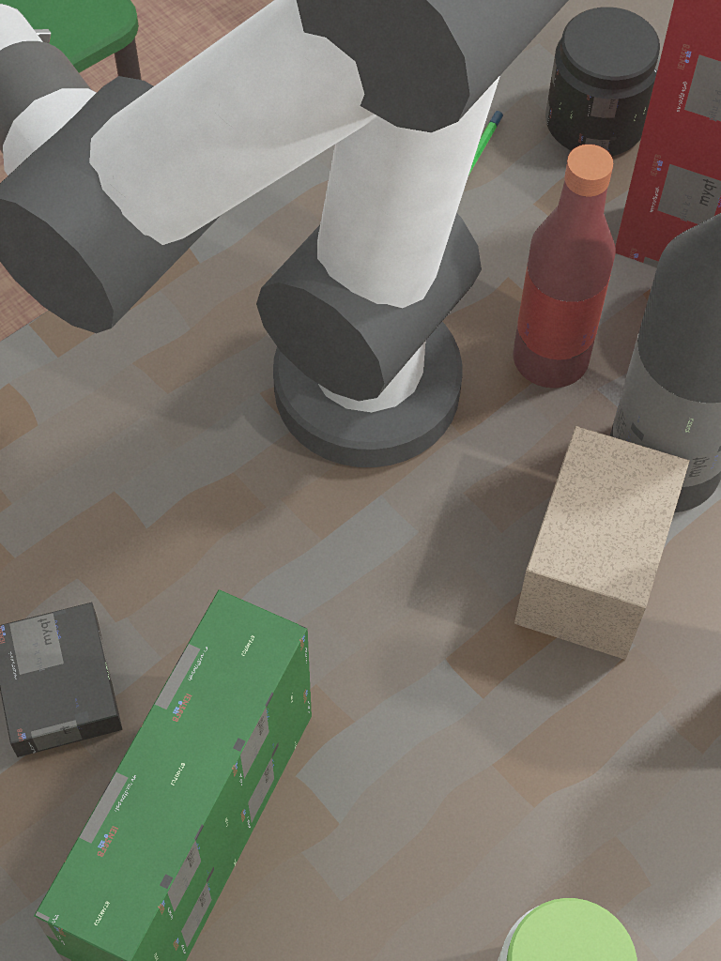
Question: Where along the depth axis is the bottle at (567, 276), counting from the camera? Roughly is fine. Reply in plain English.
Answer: Around 1.14 meters.

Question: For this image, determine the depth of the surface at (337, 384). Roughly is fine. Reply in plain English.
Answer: Looks like 1.15 meters.

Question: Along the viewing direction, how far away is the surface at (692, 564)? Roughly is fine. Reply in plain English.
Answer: Approximately 1.19 meters.

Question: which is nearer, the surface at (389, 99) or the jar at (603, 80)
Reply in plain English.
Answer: Closer: the surface at (389, 99)

